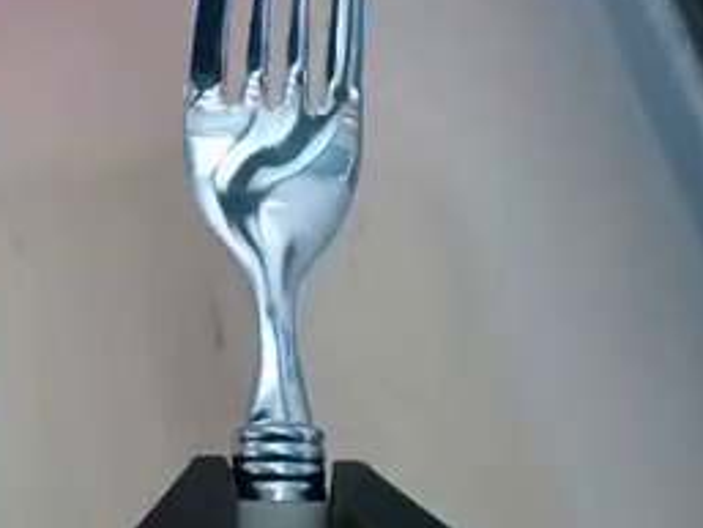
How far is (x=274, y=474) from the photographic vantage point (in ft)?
0.293

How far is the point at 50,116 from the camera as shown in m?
0.188

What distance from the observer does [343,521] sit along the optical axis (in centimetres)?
8.7

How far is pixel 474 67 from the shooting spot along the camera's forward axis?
21.1 centimetres

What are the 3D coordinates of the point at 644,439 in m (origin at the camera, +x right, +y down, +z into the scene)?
(0.054, 0.033, 0.174)

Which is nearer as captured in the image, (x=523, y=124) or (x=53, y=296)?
(x=53, y=296)

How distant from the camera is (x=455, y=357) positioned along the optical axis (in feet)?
0.577

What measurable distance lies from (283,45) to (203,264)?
0.086 metres

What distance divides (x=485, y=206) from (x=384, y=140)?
0.026 metres

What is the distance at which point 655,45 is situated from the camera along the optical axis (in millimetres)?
222

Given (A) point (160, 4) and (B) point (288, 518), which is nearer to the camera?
(B) point (288, 518)

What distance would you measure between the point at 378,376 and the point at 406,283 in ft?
0.068

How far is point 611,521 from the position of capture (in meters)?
0.166

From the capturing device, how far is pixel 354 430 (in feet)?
0.546

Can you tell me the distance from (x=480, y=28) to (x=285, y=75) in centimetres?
12.9

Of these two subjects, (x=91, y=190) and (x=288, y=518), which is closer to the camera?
(x=288, y=518)

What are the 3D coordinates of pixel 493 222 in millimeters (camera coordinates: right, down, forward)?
(28, -8, 191)
